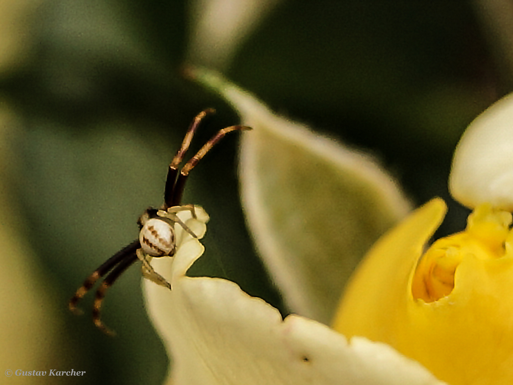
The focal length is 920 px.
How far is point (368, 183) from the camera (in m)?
0.054
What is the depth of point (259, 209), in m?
0.054
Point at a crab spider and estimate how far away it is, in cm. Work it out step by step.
Pixel: (151, 227)
Endpoints: (93, 321), (213, 109)
Size in the image = √((213 - 93)² + (321 - 109)²) = 244 px
True size ≈ 1.4 cm
Depth = focal length · true size / size in the image = 920 · 1.4 / 244 = 5.3 cm
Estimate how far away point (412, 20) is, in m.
0.059
